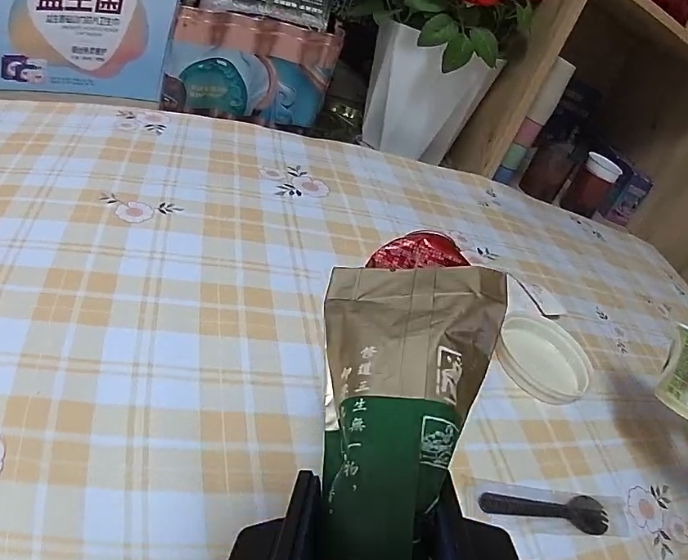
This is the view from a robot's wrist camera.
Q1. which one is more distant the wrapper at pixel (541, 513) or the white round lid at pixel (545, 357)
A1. the white round lid

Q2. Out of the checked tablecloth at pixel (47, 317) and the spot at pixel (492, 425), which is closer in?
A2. the checked tablecloth at pixel (47, 317)

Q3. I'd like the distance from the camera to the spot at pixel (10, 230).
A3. 0.309 m

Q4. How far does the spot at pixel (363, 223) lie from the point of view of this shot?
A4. 0.462 m

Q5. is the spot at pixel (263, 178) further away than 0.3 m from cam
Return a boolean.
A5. true

